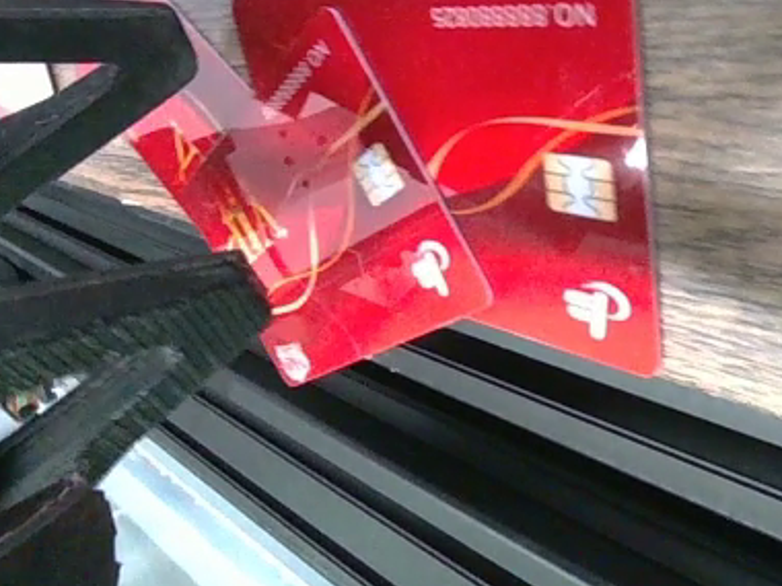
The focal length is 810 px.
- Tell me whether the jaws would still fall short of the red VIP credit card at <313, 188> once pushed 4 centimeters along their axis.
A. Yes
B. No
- A. Yes
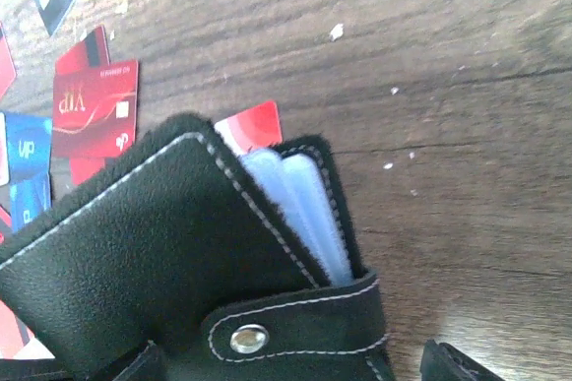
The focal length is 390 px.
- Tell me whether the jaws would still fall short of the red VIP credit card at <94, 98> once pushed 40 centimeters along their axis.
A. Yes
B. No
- B. No
